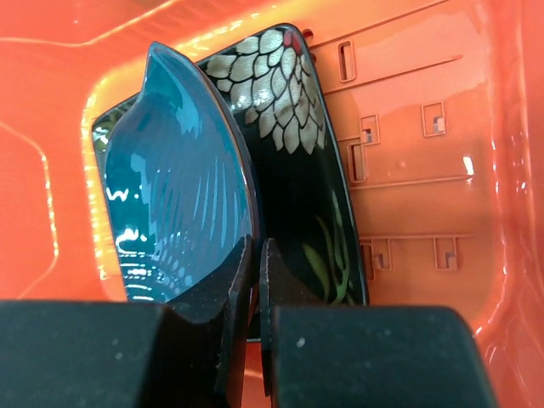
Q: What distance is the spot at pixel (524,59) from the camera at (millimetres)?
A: 150 mm
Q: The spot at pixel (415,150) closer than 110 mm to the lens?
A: No
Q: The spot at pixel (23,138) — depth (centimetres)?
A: 28.6 cm
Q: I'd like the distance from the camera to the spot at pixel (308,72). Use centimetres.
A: 19.2 cm
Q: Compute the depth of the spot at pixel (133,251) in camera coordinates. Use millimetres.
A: 227 mm
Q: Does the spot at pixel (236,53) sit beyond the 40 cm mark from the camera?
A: No
